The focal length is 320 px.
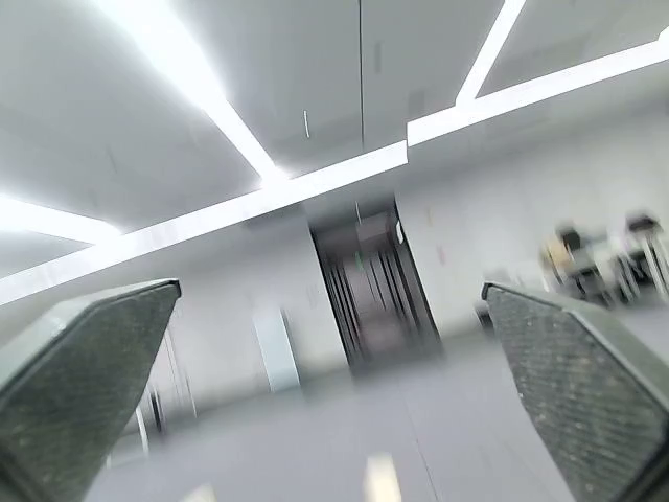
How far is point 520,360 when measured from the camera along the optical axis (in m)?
0.076

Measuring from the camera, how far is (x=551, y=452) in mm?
67

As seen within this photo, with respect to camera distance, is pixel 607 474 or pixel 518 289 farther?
pixel 518 289

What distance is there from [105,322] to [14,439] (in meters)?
0.023

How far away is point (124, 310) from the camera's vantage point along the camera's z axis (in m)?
0.069

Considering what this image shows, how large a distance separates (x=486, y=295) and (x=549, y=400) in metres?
0.034

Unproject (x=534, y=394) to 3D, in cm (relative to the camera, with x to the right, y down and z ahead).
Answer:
(4.5, 2.8, 7.1)

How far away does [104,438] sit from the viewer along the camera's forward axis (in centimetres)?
6.2

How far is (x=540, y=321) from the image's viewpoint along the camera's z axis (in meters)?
0.068

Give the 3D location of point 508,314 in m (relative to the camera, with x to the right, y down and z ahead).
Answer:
(0.044, 0.011, 0.080)

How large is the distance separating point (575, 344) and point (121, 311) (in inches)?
3.57

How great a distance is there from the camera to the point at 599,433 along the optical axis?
54 mm

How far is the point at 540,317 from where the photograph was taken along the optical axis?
2.68 inches

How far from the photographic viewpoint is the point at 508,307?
0.080 m

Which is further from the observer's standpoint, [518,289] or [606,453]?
[518,289]

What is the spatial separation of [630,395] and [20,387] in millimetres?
93

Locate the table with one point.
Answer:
(619,268)
